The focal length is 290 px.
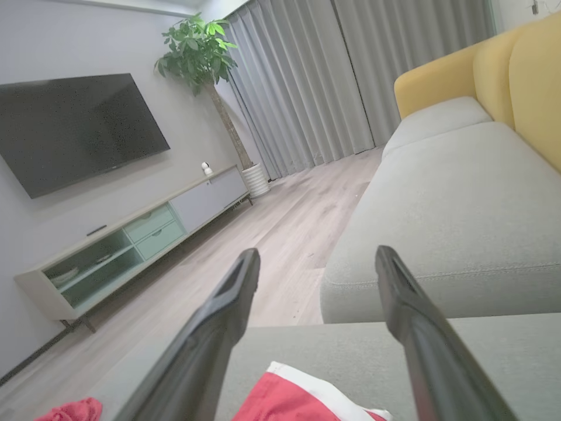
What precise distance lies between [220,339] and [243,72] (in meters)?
4.38

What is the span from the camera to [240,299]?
87 millimetres

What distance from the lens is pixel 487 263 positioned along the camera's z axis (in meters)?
0.45

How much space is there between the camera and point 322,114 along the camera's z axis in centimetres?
377.2

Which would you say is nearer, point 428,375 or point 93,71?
point 428,375

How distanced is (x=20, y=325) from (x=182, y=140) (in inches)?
82.84

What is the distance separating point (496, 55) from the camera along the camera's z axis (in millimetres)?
1224

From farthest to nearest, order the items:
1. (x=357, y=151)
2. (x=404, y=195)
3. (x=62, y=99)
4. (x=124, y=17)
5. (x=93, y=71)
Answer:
1. (x=357, y=151)
2. (x=124, y=17)
3. (x=93, y=71)
4. (x=62, y=99)
5. (x=404, y=195)

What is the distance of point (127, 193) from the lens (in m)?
2.64

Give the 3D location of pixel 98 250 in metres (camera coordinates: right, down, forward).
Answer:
(-1.299, 0.292, 2.180)

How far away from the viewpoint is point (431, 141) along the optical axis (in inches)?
48.56

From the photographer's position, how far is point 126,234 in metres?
2.17

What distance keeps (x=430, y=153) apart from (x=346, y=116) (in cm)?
277.1

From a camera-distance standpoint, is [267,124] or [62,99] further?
[267,124]

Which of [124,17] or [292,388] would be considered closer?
[292,388]

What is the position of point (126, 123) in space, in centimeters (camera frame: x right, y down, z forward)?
(-131.5, -74.0, 267.6)

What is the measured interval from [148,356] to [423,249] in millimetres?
599

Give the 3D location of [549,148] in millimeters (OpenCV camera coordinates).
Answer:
(767, -182, 740)

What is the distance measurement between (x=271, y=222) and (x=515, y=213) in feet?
6.66

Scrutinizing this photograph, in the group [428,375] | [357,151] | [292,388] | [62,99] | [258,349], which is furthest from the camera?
[357,151]

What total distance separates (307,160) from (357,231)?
136.80 inches

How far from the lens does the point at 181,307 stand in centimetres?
165.9

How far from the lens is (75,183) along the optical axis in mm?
2249
